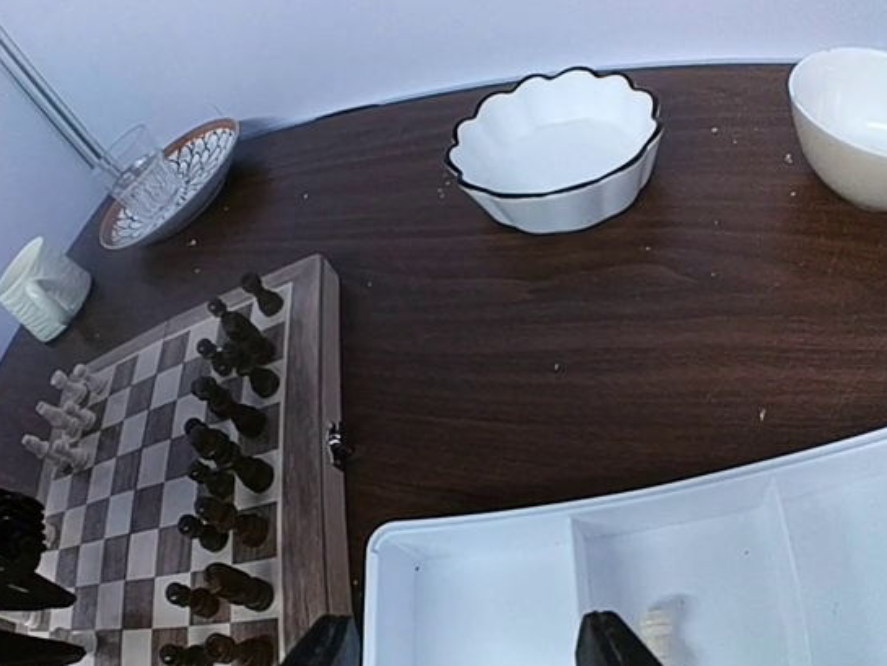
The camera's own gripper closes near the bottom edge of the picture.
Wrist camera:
The forward offset of the white tray at (467, 613) from the gripper's fingertips along the approach axis is 9.5 centimetres.
